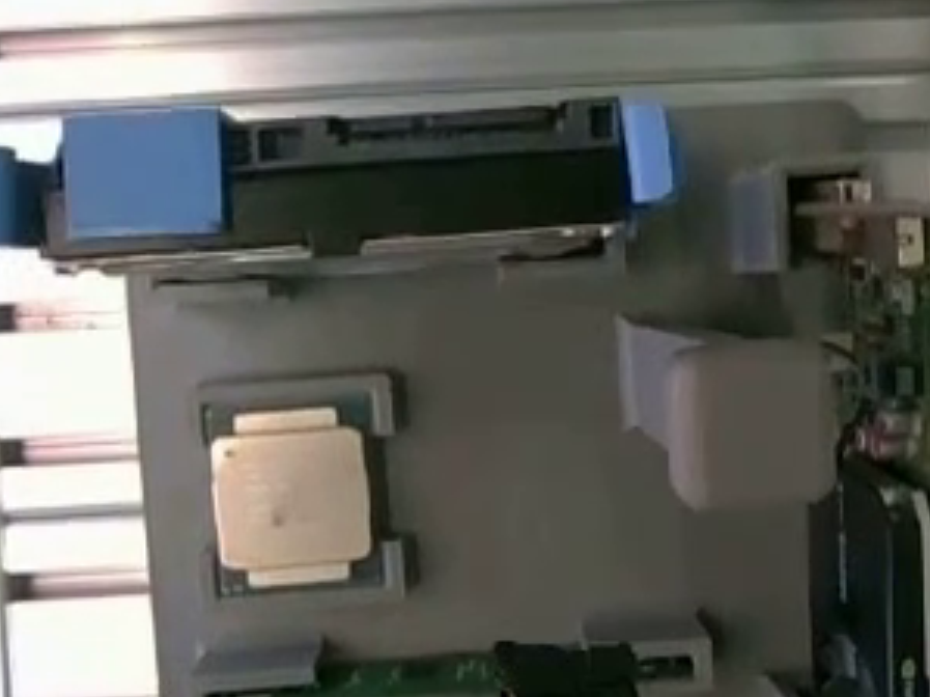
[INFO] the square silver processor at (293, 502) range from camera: 0.34 meters
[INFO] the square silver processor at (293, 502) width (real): 0.04 meters
